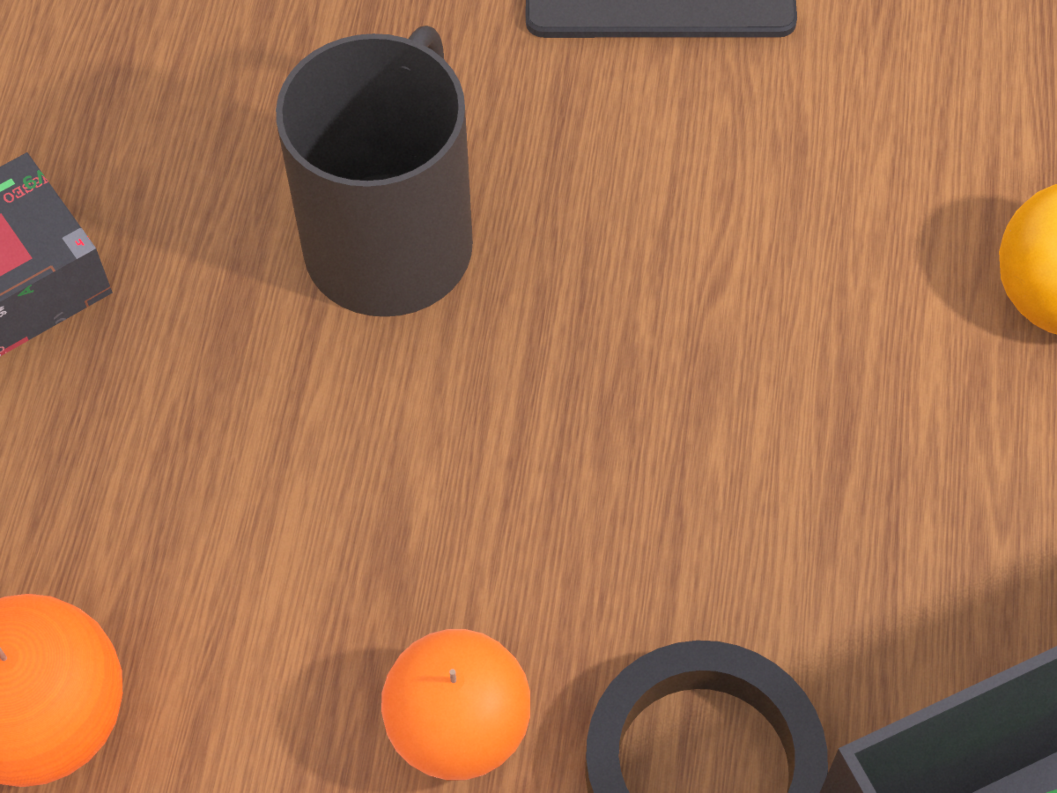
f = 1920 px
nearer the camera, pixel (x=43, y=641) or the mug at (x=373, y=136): pixel (x=43, y=641)
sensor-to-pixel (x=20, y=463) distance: 92.4 cm
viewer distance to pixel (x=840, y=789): 69.5 cm
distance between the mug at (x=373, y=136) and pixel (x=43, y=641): 31.3 cm
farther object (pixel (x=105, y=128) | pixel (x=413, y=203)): pixel (x=105, y=128)
